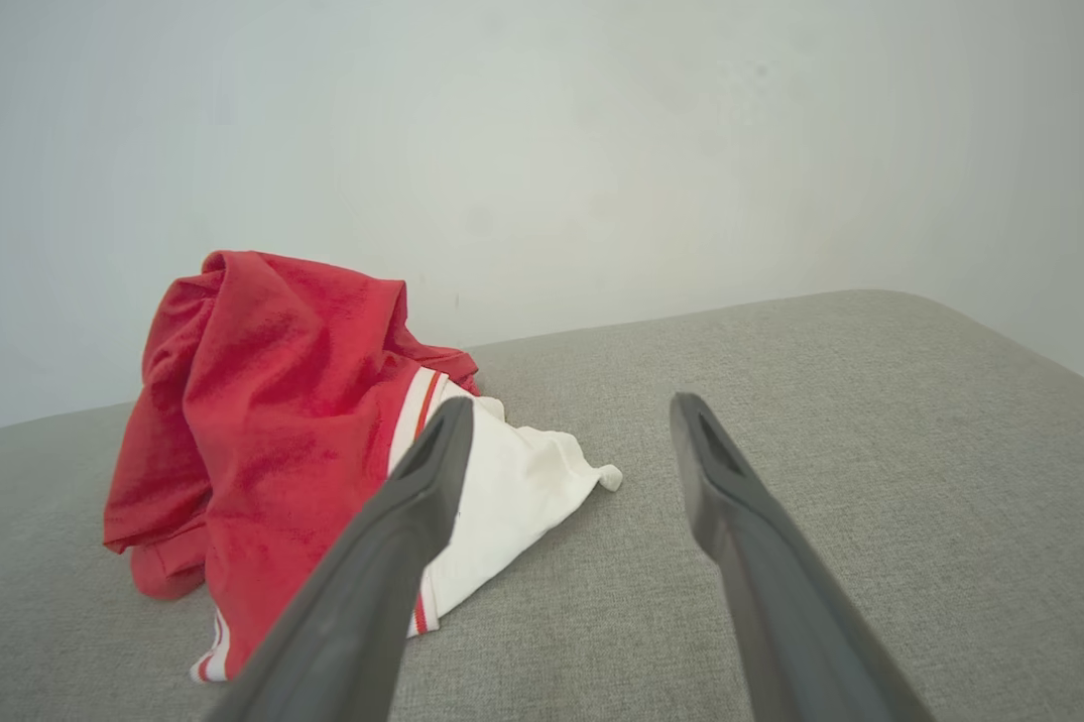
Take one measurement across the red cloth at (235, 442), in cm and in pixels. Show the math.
Real size ≈ 19.7 cm
Opposite edges: (131, 564), (375, 279)
Apparent size = √((375 − 131)² + (564 − 279)²) = 375 px
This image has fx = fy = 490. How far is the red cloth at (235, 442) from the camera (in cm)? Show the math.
Distance = focal length × real size ÷ apparent size = 490 × 19.7 ÷ 375 = 25.7 cm
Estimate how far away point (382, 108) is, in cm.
52.6
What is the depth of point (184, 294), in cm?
22.7
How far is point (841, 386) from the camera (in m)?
0.327
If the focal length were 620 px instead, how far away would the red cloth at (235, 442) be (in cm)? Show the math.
Distance = focal length × real size ÷ apparent size = 620 × 19.7 ÷ 375 = 32.6 cm
